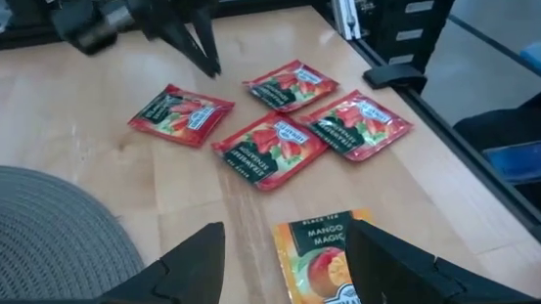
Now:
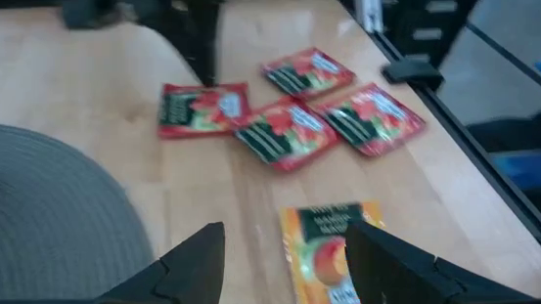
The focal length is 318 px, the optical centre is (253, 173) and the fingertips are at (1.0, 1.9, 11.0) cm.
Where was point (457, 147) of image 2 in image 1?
[444, 146]
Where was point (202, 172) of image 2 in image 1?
[193, 195]
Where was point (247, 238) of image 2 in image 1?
[242, 257]
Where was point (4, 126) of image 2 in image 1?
out of view
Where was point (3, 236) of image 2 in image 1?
[1, 276]
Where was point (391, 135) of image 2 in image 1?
[377, 140]
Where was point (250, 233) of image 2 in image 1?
[244, 251]
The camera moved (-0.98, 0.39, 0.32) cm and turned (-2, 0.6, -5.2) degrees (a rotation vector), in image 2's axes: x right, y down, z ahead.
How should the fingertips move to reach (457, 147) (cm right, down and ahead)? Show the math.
Same point in image 1: (444, 146)
Lens distortion: small
Corrected for the turn = (444, 146) rotated by (2, -0.6, 5.2) degrees = (442, 152)
Shift in x = 442 - 457 = -15 px
Pixels from centre = 442 - 253 = 189 px
Depth = (focal length * move right - pixels from centre * move ahead) / shift = (318 * (-0.98) - 189 * 0.32) / (-15) = (-311.64 - 60.48) / (-15) = -372.12 / (-15) = 24.8 cm
Right of the camera ≈ 16.1 cm
Down from the camera ≈ -2.1 cm
From the fingertips = (right, down, depth) - fingertips = (16.1, -2.1, 24.8) - (1.0, 1.9, 11.0) = (15.1, -4.0, 13.8) cm
Is that point where the fingertips would close? no
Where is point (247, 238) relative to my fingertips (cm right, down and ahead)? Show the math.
Same point in image 1: (242, 257)
Lens distortion: small
Corrected for the turn = (242, 257) rotated by (2, -0.6, 5.2) degrees = (232, 244)
Shift in x = 232 - 247 = -15 px
Pixels from centre = 232 - 253 = -21 px
Depth = (focal length * move right - pixels from centre * move ahead) / shift = (318 * (-0.98) - (-21) * 0.32) / (-15) = (-311.64 - (-6.72)) / (-15) = -304.92 / (-15) = 20.3 cm
Right of the camera = (x - centre x) * depth / focal length = (247 - 253) * 20.3 / 318 = -0.4 cm
Down from the camera = (y - centre y) * depth / focal length = (238 - 173) * 20.3 / 318 = 4.1 cm
From the fingertips = (right, down, depth) - fingertips = (-0.4, 4.1, 20.3) - (1.0, 1.9, 11.0) = (-1.4, 2.2, 9.3) cm
Is that point where the fingertips would close? no
